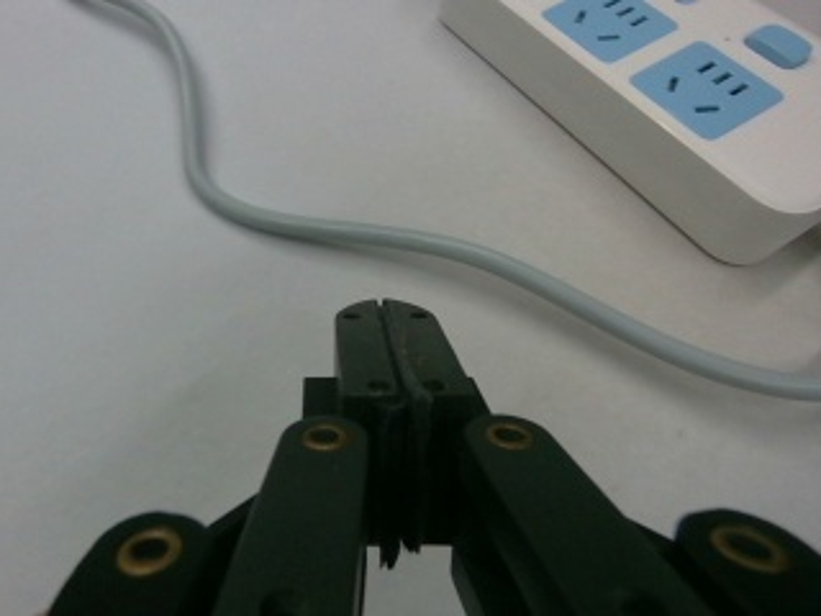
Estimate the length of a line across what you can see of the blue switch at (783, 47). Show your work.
Real span ≈ 1.8 cm
Opposite edges: (757, 30), (804, 61)
Apparent span = √((804 - 757)² + (61 - 30)²) = 56 px
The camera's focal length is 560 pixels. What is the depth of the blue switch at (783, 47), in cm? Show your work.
Depth = focal length · real span / apparent span = 560 · 1.8 / 56 = 18.0 cm
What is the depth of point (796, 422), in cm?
15.6
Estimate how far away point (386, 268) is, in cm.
18.9
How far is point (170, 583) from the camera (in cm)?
5.3
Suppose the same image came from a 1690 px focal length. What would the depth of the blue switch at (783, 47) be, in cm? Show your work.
Depth = focal length · real span / apparent span = 1690 · 1.8 / 56 = 54.3 cm
